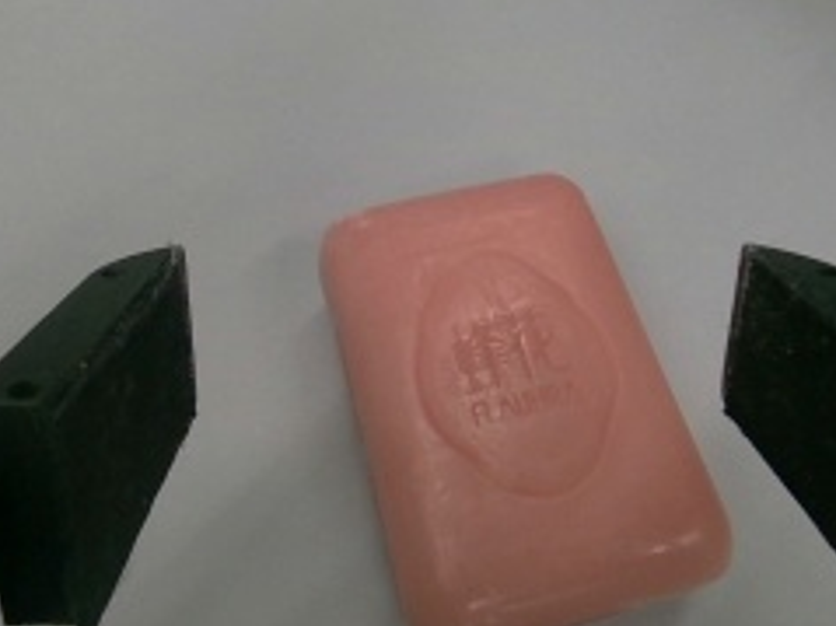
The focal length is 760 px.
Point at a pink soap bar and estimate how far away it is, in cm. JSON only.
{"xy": [554, 519], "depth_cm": 11.2}
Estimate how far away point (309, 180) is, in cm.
17.4
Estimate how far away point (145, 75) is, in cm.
19.1
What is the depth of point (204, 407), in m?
0.148
